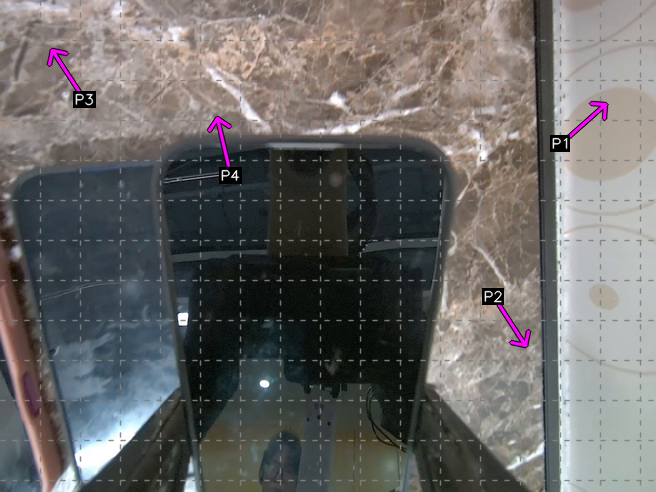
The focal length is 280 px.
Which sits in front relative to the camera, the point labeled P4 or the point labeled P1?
The point labeled P4.
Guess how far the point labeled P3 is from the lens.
Roughly 109 millimetres.
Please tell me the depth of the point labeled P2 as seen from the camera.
Roughly 188 millimetres.
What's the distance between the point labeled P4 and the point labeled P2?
Roughly 222 millimetres.
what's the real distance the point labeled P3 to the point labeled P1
Roughly 323 millimetres.
